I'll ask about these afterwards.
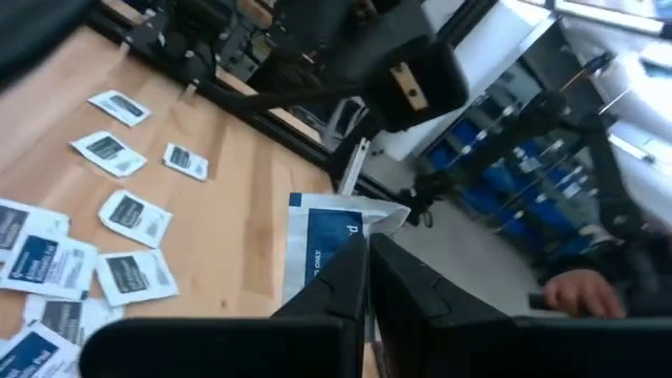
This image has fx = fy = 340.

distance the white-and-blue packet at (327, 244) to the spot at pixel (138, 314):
22 centimetres
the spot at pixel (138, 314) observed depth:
26 centimetres
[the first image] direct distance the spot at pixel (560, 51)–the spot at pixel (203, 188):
488 centimetres
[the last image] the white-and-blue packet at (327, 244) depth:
11 centimetres
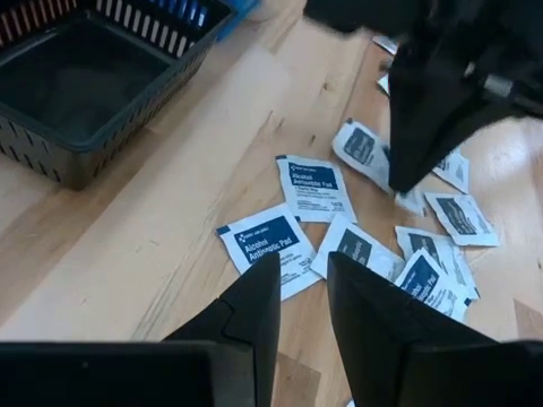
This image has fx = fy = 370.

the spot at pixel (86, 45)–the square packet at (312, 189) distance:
17 centimetres
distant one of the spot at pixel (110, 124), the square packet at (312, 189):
The square packet at (312, 189)
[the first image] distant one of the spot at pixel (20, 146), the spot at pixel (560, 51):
The spot at pixel (560, 51)
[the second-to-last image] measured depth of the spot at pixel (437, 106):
22 centimetres
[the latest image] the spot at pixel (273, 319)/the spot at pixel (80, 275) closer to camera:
The spot at pixel (273, 319)
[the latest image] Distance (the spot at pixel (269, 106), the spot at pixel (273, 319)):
22 centimetres
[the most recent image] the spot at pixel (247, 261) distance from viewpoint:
19 centimetres
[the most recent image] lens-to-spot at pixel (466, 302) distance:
24 centimetres
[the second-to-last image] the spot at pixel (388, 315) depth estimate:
8 centimetres
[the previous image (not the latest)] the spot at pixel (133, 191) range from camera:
34 centimetres
